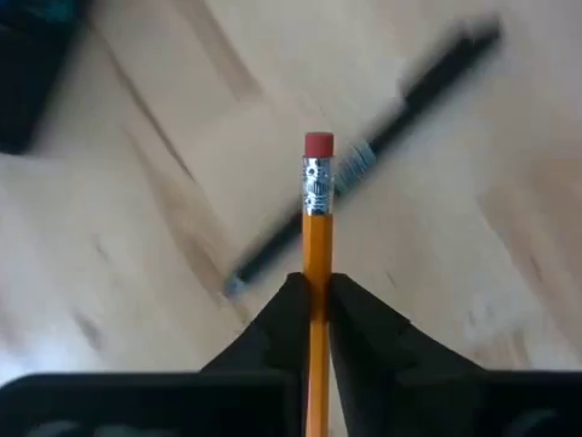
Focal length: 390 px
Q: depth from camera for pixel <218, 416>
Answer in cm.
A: 3.6 cm.
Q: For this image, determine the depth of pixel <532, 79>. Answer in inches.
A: 5.4 in.
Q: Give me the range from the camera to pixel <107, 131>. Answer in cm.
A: 16.6 cm.
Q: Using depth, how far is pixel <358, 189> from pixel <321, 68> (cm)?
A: 4.8 cm.
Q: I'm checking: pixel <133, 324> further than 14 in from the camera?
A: No.
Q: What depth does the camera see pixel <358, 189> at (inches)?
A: 6.0 in.
